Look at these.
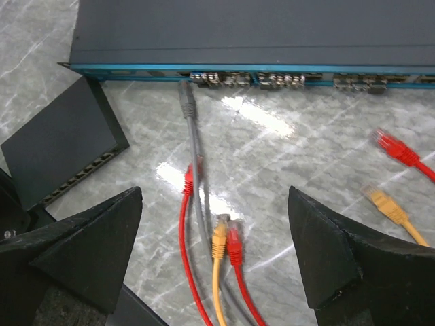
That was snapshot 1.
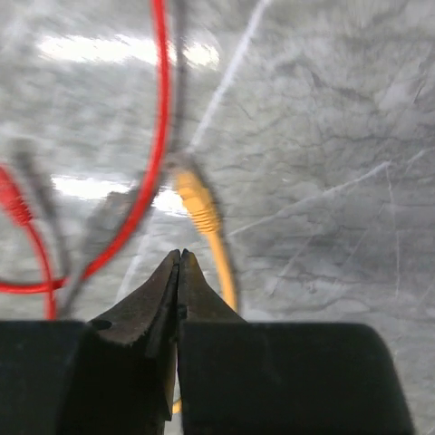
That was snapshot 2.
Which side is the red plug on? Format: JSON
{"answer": "left"}
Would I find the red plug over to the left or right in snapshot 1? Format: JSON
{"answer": "right"}
